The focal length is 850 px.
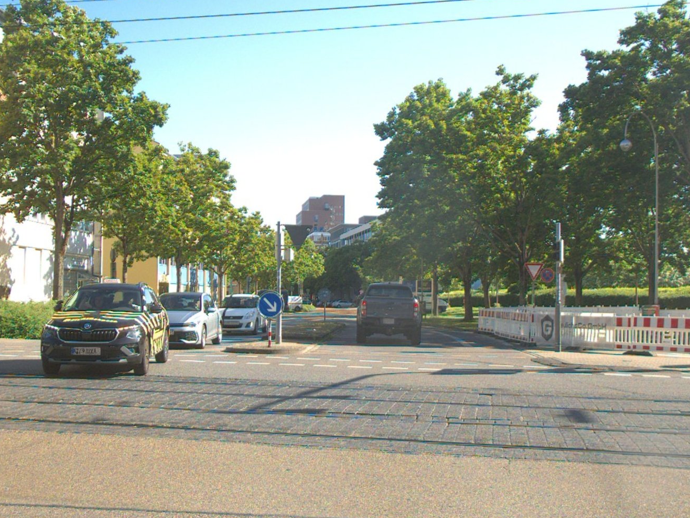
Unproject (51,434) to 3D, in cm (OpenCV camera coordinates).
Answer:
(-282, 161, 796)

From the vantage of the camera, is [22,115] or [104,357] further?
[22,115]

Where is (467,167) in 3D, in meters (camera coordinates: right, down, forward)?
(6.27, -4.43, 43.82)

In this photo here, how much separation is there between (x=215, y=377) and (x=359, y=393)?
3.27 meters

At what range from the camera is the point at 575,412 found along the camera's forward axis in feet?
33.6

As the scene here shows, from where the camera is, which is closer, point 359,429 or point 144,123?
point 359,429

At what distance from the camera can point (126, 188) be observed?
124 feet

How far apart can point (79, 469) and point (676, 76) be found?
95.9 feet

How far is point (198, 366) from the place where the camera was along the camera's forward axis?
53.7 feet

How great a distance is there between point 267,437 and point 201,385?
4780mm

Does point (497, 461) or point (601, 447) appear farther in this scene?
point (601, 447)

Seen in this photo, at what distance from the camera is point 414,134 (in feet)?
137

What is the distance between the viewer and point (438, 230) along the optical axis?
160 ft

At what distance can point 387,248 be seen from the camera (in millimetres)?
61780

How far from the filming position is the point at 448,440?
8160mm

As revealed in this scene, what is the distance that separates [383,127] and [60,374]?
132 ft

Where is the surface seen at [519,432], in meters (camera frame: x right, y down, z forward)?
(1.78, 1.69, 8.73)

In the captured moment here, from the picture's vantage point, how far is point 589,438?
8.38 meters

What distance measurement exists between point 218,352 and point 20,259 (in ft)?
102

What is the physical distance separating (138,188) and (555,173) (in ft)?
61.3

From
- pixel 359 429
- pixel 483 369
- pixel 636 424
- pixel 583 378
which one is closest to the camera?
pixel 359 429

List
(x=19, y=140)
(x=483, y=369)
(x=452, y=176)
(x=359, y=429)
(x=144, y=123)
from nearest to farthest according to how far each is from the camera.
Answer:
(x=359, y=429), (x=483, y=369), (x=144, y=123), (x=19, y=140), (x=452, y=176)

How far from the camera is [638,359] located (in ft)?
63.5
